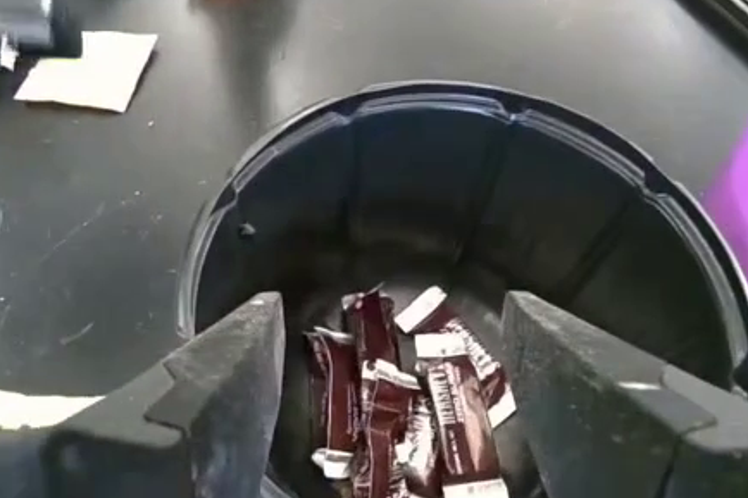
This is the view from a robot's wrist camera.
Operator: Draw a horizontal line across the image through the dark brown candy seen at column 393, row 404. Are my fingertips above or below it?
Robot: In the image, the fingertips are above the dark brown candy seen at column 393, row 404.
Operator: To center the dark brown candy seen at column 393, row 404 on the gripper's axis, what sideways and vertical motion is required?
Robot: You'd move 1.4 cm to the right and 11.1 cm down.
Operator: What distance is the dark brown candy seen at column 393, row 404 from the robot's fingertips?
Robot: 16.3 cm, roughly.
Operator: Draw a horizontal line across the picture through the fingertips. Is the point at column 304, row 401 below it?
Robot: Yes.
